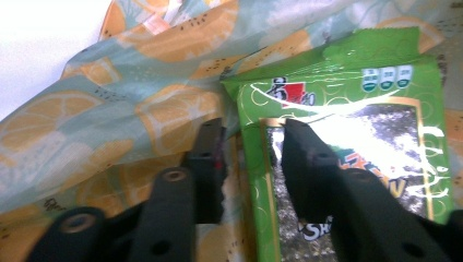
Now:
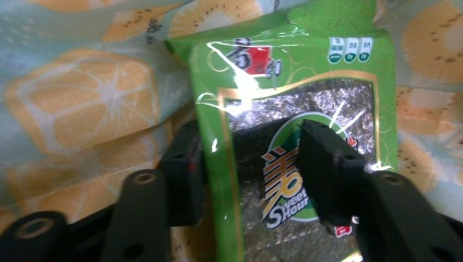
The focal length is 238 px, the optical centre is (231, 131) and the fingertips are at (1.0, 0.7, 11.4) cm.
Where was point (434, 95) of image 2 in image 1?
out of view
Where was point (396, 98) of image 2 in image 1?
[452, 123]
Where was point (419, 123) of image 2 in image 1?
out of view
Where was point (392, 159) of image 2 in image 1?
[444, 185]
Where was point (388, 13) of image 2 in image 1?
[447, 40]
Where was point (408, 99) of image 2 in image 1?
out of view
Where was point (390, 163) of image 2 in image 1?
[441, 188]
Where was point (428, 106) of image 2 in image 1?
out of view
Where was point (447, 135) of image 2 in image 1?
out of view
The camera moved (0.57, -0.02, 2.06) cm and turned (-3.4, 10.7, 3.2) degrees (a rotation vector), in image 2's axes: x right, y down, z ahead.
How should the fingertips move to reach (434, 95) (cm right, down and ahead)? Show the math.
Same point in image 1: out of view, so can't triangulate
Depth by eye ~ 12.2 cm
Right of the camera = (x - centre x) * depth / focal length = (434 - 231) * 12.2 / 238 = 10.4 cm
Down from the camera = (y - centre y) * depth / focal length = (95 - 131) * 12.2 / 238 = -1.8 cm
Offset = (right, down, depth) - fingertips = (10.4, -1.8, 12.2) - (1.0, 0.7, 11.4) = (9.4, -2.5, 0.8) cm
Between the fingers? no
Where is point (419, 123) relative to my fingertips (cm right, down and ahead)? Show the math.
Same point in image 1: out of view, so can't triangulate
Depth by eye ~ 12.7 cm
Right of the camera ~ 10.2 cm
Down from the camera ~ -0.4 cm
Offset = (right, down, depth) - fingertips = (10.2, -0.4, 12.7) - (1.0, 0.7, 11.4) = (9.2, -1.1, 1.3) cm
Between the fingers? no
